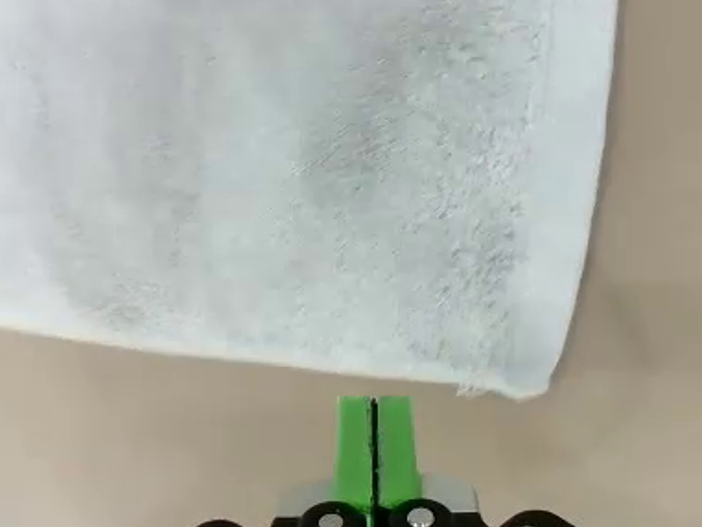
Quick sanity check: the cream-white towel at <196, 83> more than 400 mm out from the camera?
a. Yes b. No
b. No

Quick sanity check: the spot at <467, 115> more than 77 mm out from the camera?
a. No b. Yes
b. Yes

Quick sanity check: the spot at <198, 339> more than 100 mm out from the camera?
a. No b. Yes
b. Yes

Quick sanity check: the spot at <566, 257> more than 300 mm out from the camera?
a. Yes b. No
b. No

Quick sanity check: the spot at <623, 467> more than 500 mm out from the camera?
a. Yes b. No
b. No

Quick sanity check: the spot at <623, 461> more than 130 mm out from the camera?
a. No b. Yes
b. Yes

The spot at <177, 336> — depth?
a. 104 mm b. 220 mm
b. 220 mm

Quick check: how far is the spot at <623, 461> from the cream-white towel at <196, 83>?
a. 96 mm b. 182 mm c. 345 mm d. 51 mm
b. 182 mm

